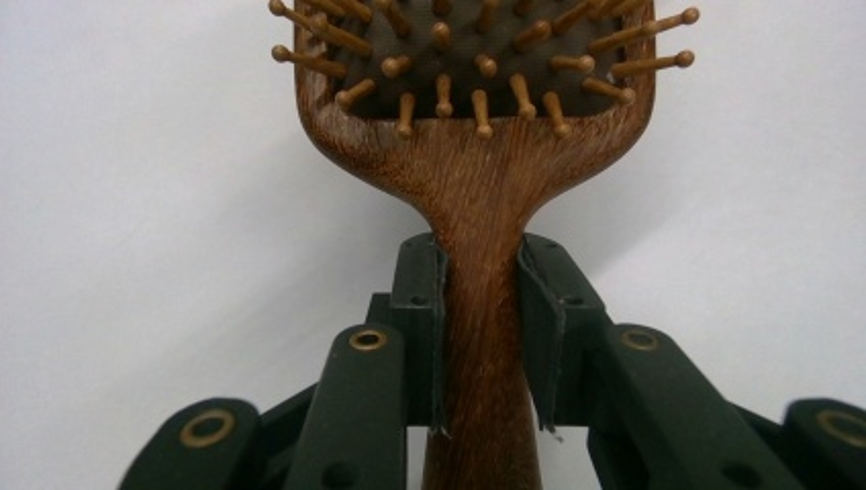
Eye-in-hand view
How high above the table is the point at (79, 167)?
Its height is 0.0 cm.
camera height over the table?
The camera is at 14.1 cm.
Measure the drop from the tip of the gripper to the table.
The drop is 3.5 cm.
